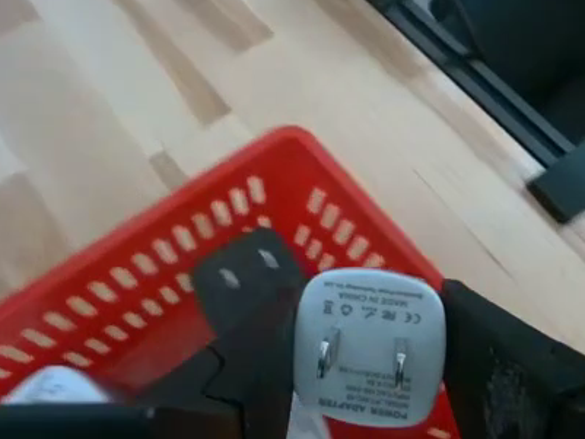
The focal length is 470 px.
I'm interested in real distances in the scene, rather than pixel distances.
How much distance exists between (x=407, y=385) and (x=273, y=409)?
0.093 feet

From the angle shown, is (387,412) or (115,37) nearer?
(387,412)

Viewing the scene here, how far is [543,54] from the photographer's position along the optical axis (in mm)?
609

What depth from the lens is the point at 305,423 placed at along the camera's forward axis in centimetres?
13.3

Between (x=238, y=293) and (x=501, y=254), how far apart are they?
0.116 meters

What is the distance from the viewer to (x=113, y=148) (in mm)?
211

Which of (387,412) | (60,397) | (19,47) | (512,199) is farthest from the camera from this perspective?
(19,47)

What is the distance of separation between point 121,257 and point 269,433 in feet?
0.268

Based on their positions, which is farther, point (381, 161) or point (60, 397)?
point (381, 161)

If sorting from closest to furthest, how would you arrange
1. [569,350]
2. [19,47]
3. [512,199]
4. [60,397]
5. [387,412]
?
[569,350], [387,412], [60,397], [512,199], [19,47]

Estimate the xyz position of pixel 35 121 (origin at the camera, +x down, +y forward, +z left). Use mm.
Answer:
(-43, 215, 113)

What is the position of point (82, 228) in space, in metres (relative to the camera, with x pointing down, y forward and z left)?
(0.004, 0.195, 0.084)

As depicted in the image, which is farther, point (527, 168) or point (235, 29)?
point (235, 29)

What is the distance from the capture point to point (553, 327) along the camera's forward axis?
7.17 inches

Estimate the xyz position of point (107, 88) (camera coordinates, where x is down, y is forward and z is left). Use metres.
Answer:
(-0.060, 0.223, 0.085)

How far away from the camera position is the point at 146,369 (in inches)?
6.68

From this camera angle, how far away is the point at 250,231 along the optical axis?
0.163 metres

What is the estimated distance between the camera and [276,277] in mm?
146

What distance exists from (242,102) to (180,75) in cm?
3.4

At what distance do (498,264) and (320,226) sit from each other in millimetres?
86

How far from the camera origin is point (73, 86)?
22.3cm

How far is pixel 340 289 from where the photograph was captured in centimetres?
9.5

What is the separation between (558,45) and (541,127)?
486 mm
